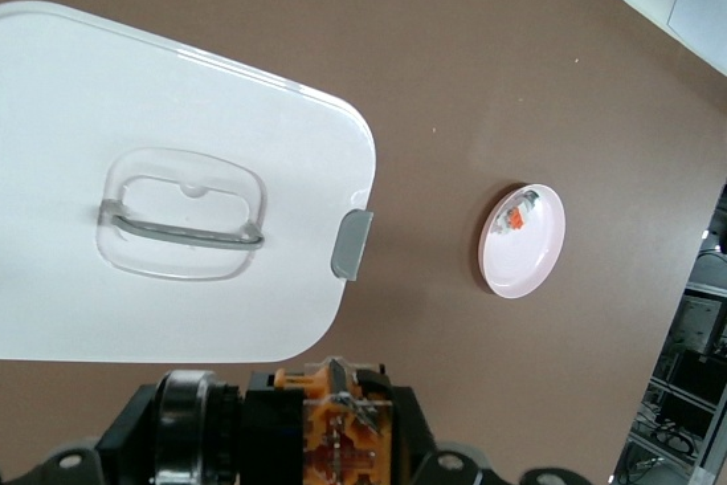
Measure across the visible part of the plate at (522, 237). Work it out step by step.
True size: about 17.9 cm
Edges: (496, 291), (548, 187)
Apparent size = sqrt((548 - 496)^2 + (291 - 187)^2) = 116 px
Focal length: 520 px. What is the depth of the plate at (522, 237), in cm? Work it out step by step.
Distance = focal length * true size / apparent size = 520 * 17.9 / 116 = 80.2 cm
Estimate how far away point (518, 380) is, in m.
0.906
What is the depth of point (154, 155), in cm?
36.1
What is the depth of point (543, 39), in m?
0.727
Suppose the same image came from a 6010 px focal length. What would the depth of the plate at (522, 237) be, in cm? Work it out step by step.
Distance = focal length * true size / apparent size = 6010 * 17.9 / 116 = 927.4 cm
